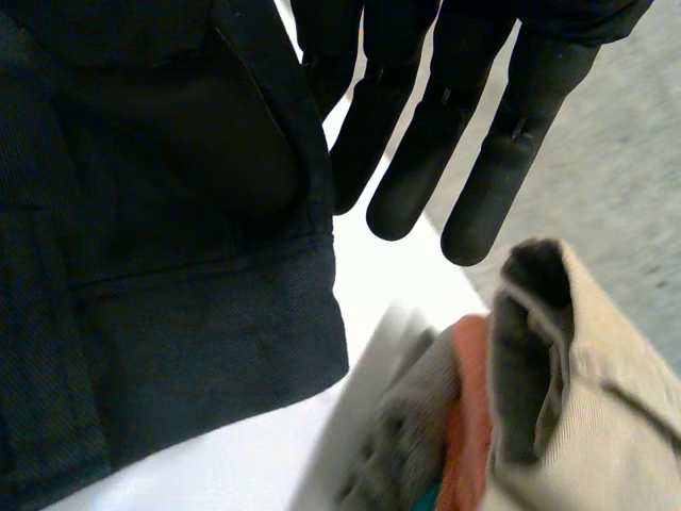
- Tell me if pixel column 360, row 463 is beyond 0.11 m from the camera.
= Yes.
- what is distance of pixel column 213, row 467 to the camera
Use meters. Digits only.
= 0.184
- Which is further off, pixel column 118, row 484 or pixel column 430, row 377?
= pixel column 430, row 377
